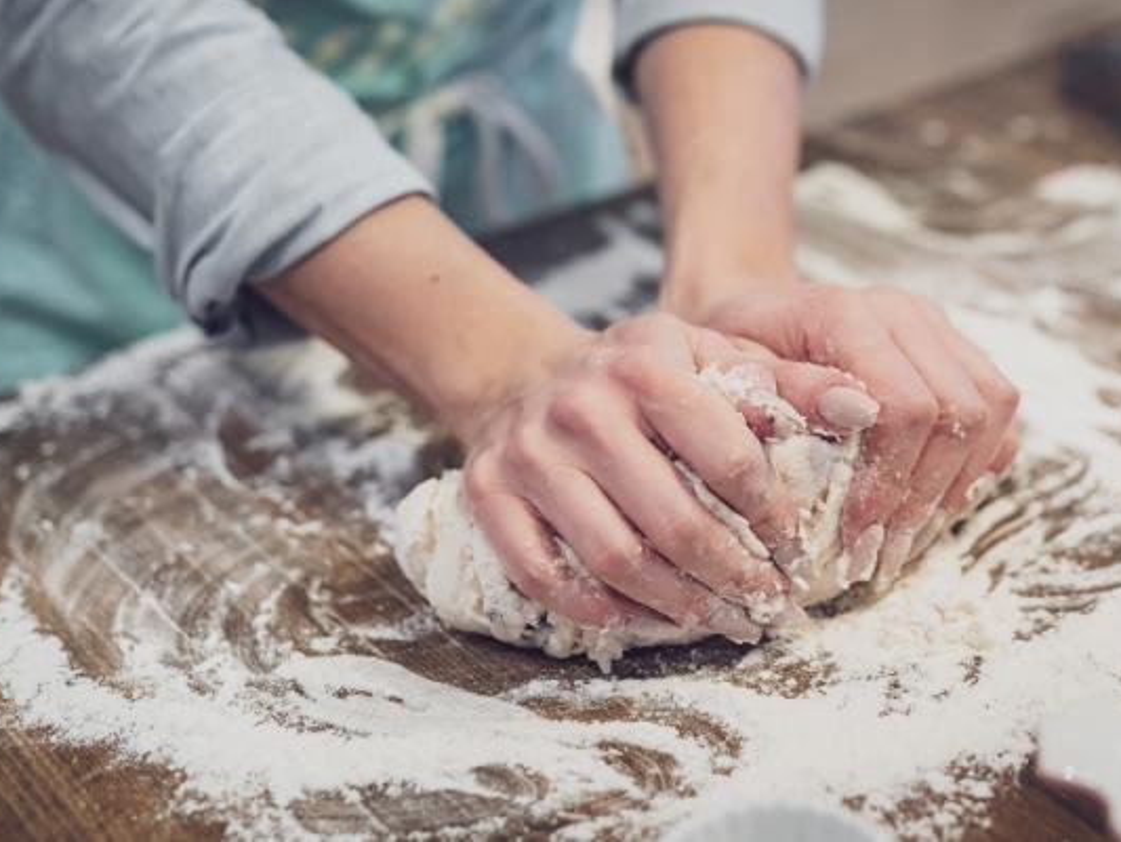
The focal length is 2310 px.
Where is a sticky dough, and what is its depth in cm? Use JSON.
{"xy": [531, 624], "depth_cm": 96.3}
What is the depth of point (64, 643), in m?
0.985
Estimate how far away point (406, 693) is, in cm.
95.2
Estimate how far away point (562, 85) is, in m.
1.359
